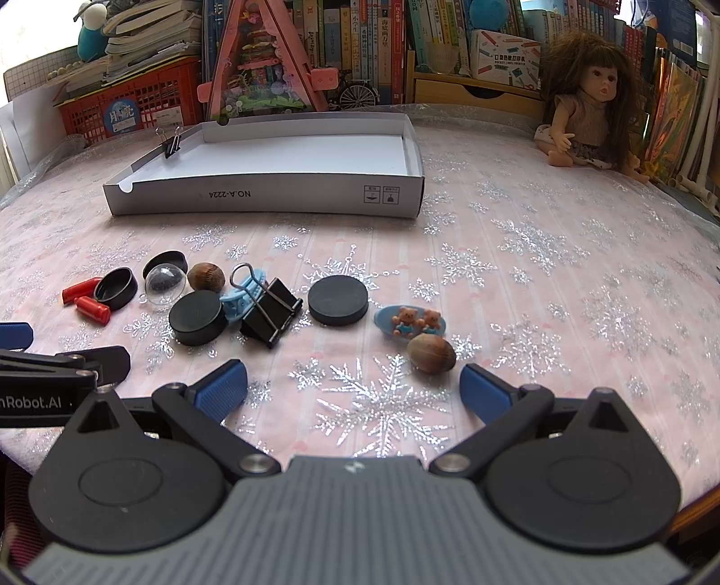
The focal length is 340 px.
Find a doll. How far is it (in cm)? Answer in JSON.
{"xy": [588, 78], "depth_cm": 33.8}
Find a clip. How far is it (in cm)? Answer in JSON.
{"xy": [271, 313], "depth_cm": 17.0}
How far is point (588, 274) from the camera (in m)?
0.214
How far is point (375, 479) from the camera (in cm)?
5.2
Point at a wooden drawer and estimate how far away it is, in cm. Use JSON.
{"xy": [428, 92], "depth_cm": 47.8}
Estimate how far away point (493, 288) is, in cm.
20.1
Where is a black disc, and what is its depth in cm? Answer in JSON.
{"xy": [336, 299], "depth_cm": 18.2}
